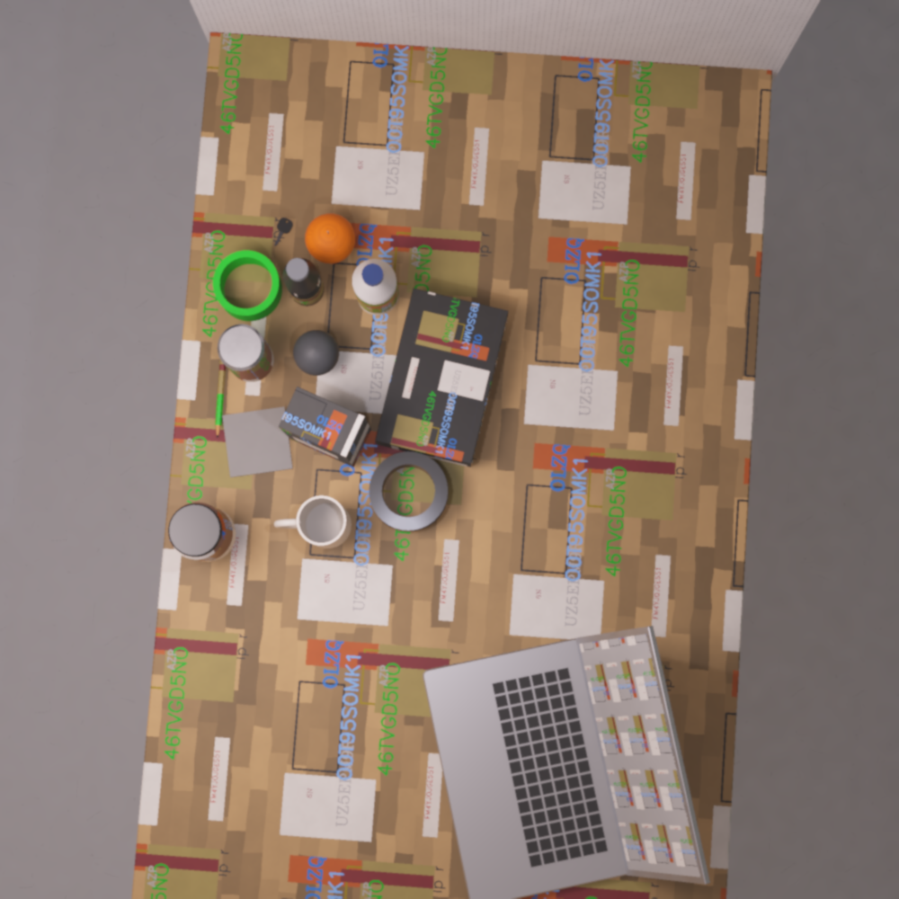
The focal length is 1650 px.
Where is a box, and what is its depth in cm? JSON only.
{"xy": [324, 426], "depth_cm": 224.5}
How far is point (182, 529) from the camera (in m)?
2.265
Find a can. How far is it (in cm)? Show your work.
Pixel: (245, 352)
Edge pixels: (227, 367), (264, 339)
Size in the image = √((264 − 227)² + (367 − 339)²) = 46 px
True size ≈ 6.4 cm
Distance from the camera = focal length × true size ÷ size in the image = 1650 × 6.4 ÷ 46 = 229.6 cm
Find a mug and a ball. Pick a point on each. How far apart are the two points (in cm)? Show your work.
Mug: at (320, 522), depth ≈ 239.1 cm
Ball: at (315, 352), depth ≈ 235.3 cm
Offset across the image ≈ 24.4 cm
Depth offset = 239.1 − 235.3 = 3.8 cm
Distance = √(offset across the image² + depth offset²) = √(24.4² + 3.8²) = 24.7 cm
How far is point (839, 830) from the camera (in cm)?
321.2
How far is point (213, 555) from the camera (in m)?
2.293
